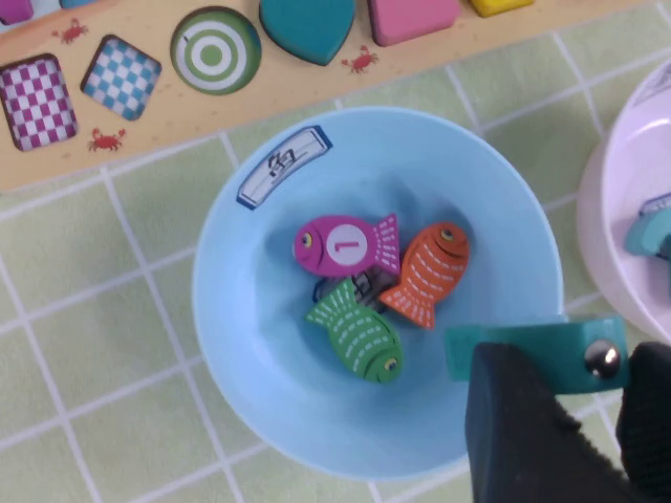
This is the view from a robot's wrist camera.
### From the camera, how far is the light-blue bowl at 253,313? Roughly is fine.
The depth is 246 millimeters.

### Estimate how far from the lens pixel 643,277 is. Roughly is fine.
255 millimeters from the camera.

### Depth estimate for pixel 19,313, please. Roughly is fine.
That's 247 millimeters.

### Please report the distance between the lens and pixel 613,443. Roughly is fine.
251 millimeters.

### What's the z-distance of pixel 108,95 from the camera? Roughly is fine.
Close to 256 millimeters.

